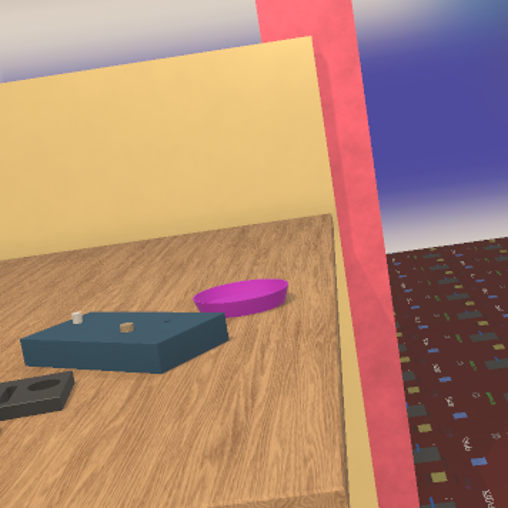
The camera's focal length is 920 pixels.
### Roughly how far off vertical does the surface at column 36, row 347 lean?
2°

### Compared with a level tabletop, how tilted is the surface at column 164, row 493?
0°

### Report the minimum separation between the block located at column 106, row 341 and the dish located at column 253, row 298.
7.4cm

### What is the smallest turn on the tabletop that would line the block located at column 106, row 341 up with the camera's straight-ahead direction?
53°

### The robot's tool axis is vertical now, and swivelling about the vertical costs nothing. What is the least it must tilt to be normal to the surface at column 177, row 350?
90°

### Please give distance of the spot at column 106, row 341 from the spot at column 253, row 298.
20.7cm

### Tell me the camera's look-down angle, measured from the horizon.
9°

